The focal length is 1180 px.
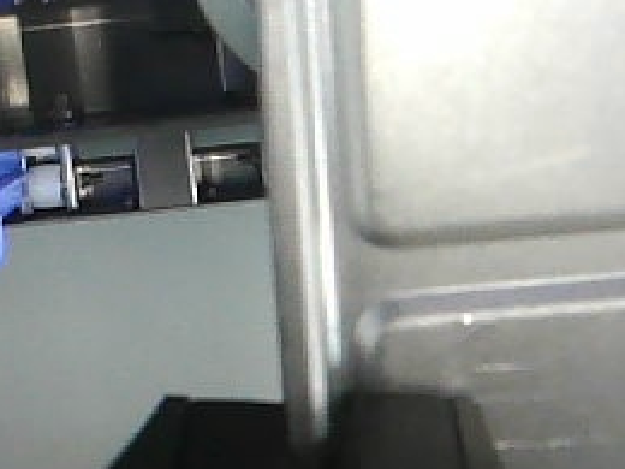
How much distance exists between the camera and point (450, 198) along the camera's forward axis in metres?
0.12

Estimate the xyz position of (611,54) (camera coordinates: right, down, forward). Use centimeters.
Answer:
(3.0, -1.8, 11.9)

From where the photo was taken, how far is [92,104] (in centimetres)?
29.1

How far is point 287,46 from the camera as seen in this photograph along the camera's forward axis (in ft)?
0.36

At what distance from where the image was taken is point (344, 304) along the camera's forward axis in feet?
0.39

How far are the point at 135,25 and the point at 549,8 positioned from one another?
188mm

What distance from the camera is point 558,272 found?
0.12 metres

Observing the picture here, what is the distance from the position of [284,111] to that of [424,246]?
0.02 m

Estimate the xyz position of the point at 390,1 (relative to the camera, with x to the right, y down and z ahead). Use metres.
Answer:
(0.008, -0.023, 0.115)

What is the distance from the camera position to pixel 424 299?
0.12 metres

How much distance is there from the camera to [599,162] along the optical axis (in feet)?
0.40

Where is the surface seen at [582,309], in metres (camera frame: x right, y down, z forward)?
(0.029, 0.008, 0.125)

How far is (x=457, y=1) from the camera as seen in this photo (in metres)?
0.12

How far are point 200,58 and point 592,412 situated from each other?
0.612ft

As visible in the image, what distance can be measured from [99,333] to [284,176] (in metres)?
0.87

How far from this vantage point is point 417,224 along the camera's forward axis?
0.12 m

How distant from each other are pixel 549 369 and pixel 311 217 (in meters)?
0.03
